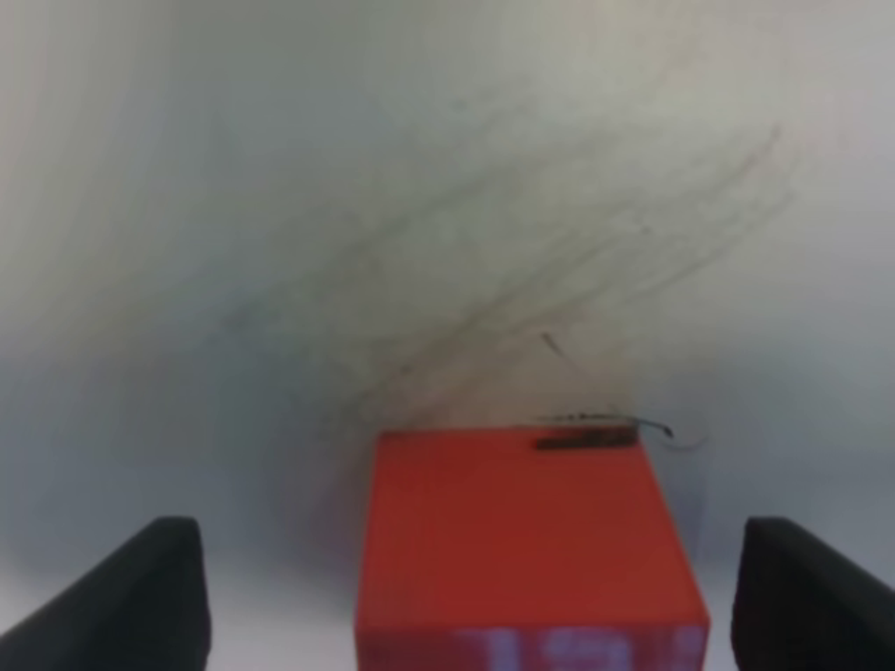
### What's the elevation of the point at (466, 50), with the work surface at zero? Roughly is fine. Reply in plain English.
Its height is 0 cm.

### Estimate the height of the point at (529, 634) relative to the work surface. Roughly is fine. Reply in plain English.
Its height is 4 cm.

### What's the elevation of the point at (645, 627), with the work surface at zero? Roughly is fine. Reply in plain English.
It's 4 cm up.

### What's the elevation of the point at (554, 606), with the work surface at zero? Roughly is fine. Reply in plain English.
It's 4 cm up.

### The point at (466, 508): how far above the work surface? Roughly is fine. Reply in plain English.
Its height is 2 cm.

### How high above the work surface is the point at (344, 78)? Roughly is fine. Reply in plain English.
It's 0 cm up.

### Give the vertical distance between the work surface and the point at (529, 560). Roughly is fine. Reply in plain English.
It's 3 cm up.

